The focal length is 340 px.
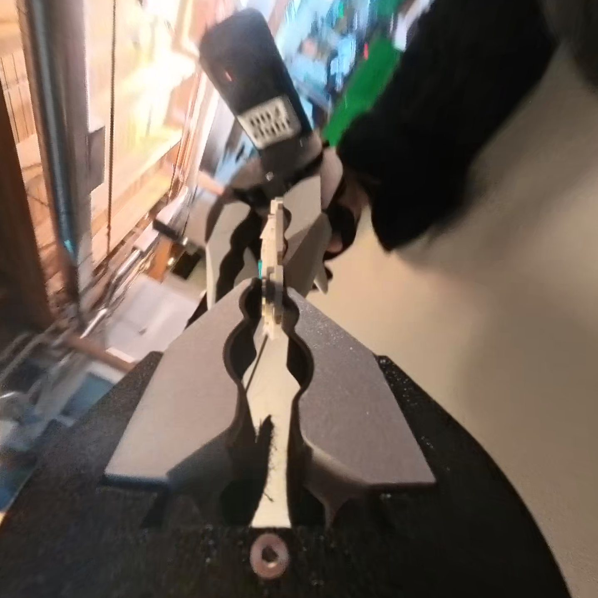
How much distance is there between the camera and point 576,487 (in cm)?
11.6

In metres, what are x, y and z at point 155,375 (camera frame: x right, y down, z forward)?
(-0.038, 0.020, 0.083)

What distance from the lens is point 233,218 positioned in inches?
9.12

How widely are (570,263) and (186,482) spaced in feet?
0.61

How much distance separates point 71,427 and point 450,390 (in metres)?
0.18

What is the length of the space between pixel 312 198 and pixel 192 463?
178 mm

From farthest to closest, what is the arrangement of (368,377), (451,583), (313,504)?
(313,504) > (368,377) > (451,583)

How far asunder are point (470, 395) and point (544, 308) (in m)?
0.05

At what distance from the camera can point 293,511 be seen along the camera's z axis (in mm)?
256

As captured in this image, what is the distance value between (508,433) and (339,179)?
16.0cm

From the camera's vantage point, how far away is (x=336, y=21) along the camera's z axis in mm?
4719

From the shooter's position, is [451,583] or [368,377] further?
[368,377]

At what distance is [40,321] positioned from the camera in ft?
14.14

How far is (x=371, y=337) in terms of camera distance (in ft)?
0.99

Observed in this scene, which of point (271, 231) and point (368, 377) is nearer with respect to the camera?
point (368, 377)

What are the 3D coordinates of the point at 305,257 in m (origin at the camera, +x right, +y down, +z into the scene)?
(0.002, -0.021, 0.184)

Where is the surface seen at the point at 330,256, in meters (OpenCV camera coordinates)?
(0.023, -0.033, 0.280)

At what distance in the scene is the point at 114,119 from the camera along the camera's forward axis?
13.267ft

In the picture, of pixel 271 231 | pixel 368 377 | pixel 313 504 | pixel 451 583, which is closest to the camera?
pixel 451 583

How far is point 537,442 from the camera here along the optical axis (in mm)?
135

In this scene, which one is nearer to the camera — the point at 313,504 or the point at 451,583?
the point at 451,583

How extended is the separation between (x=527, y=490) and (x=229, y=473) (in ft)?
0.39

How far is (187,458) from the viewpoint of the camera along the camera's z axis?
63 mm
